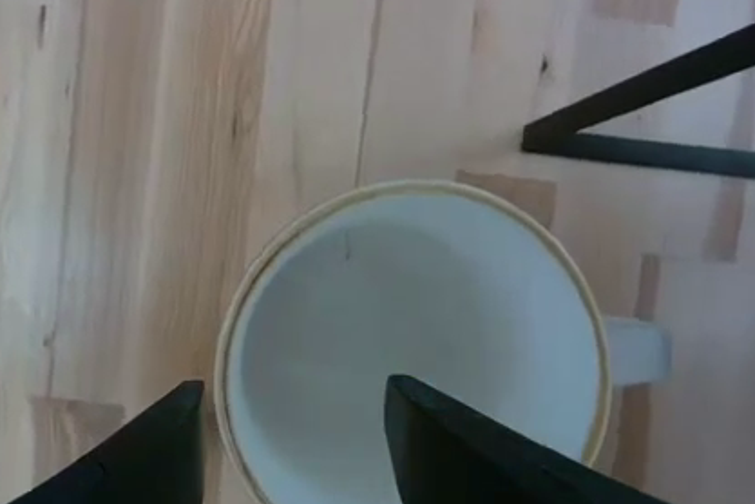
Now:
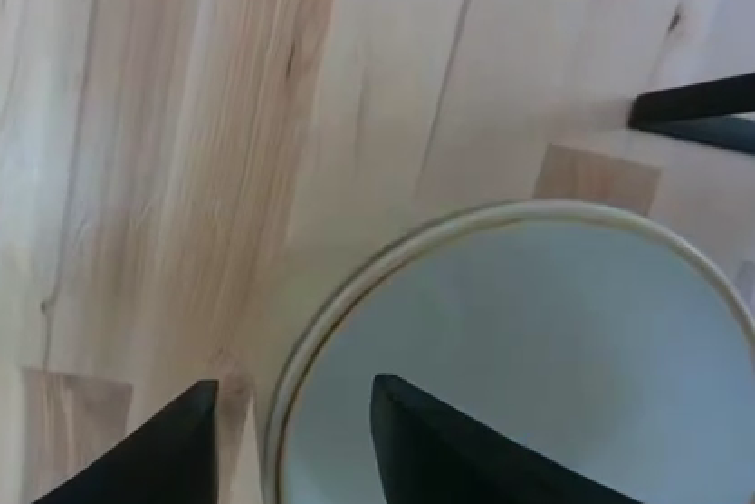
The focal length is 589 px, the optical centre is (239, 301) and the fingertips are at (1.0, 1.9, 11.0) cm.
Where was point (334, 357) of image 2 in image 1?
[256, 328]
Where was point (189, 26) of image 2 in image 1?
[150, 108]
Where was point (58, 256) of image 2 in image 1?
[56, 299]
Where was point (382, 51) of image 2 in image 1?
[307, 113]
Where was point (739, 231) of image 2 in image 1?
[633, 230]
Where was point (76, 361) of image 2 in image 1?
[75, 388]
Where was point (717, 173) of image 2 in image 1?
[605, 182]
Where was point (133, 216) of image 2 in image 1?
[116, 262]
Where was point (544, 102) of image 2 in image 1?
[450, 139]
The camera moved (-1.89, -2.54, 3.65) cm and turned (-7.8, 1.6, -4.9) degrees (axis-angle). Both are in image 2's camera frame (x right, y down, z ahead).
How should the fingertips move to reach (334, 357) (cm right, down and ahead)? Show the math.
Same point in image 1: (256, 328)
Lens distortion: small
With the camera's turn undone = (256, 328) rotated by (7.8, -1.6, 4.9) degrees = (241, 248)
Shift in y = 248 − 357 = -109 px
Pixels from centre = 248 − 301 = -53 px
Depth = (focal length × move down − pixels from centre × move ahead) / shift = (589 × (-2.54) − (-53) × 3.65) / (-109) = (-1496.06 − (-193.45)) / (-109) = -1302.61 / (-109) = 12.0 cm
Right of the camera = (x − centre x) × depth / focal length = (334 − 239) × 12.0 / 589 = 1.9 cm
Down from the camera = (y − centre y) × depth / focal length = (357 − 301) × 12.0 / 589 = 1.1 cm
Offset = (right, down, depth) − fingertips = (1.9, 1.1, 12.0) − (1.0, 1.9, 11.0) = (0.9, -0.8, 1.0) cm
Is that point where the fingertips would close? maybe
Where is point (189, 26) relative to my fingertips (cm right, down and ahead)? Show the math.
Same point in image 1: (150, 108)
Lens distortion: small
With the camera's turn undone = (150, 108) rotated by (7.8, -1.6, 4.9) degrees = (149, 5)
Shift in x = 149 − 189 = -40 px
Pixels from centre = 149 − 239 = -90 px
Depth = (focal length × move right − pixels from centre × move ahead) / shift = (589 × (-1.89) − (-90) × 3.65) / (-40) = (-1113.21 − (-328.5)) / (-40) = -784.71 / (-40) = 19.6 cm
Right of the camera = (x − centre x) × depth / focal length = (189 − 239) × 19.6 / 589 = -1.7 cm
Down from the camera = (y − centre y) × depth / focal length = (26 − 301) × 19.6 / 589 = -9.2 cm
Offset = (right, down, depth) − fingertips = (-1.7, -9.2, 19.6) − (1.0, 1.9, 11.0) = (-2.7, -11.1, 8.6) cm
Is that point where the fingertips would close? no
